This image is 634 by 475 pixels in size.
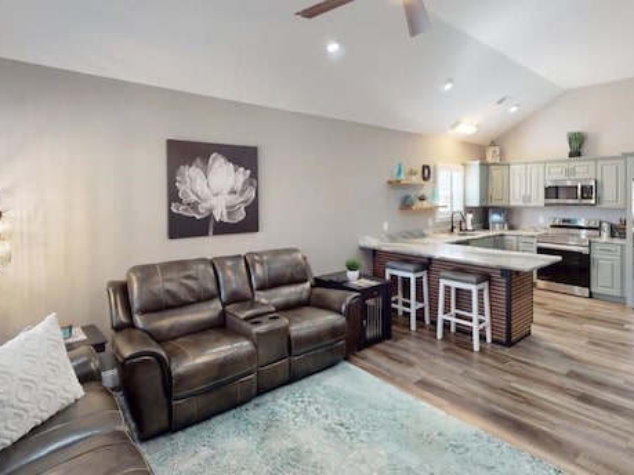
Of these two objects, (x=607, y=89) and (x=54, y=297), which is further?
(x=607, y=89)

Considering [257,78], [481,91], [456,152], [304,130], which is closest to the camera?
[257,78]

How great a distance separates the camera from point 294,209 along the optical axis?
4688mm

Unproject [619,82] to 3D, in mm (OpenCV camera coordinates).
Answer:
(4543, -2330, 6086)

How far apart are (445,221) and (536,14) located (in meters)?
3.45

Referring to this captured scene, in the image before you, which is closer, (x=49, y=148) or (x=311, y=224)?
(x=49, y=148)

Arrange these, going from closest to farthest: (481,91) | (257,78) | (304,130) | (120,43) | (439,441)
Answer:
(439,441)
(120,43)
(257,78)
(304,130)
(481,91)

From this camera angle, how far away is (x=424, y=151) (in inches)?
247

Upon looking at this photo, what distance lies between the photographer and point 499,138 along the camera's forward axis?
24.7 ft

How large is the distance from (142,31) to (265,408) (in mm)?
2944

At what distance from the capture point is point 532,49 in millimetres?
4851

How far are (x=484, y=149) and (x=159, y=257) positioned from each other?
6.17m

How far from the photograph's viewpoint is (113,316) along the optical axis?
312 centimetres

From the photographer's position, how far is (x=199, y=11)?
3026 mm

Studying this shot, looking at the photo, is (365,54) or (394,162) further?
(394,162)

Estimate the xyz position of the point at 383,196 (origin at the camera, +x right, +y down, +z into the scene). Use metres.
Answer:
(0.93, -0.57, 5.70)

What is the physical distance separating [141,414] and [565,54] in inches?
236

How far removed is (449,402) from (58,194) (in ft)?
11.1

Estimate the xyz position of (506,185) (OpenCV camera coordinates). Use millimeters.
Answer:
(3311, -903, 7117)

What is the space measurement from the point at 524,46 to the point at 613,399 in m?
3.84

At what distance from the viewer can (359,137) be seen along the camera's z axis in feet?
17.4

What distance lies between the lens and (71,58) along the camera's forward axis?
310 cm

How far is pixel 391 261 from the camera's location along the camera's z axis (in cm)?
510
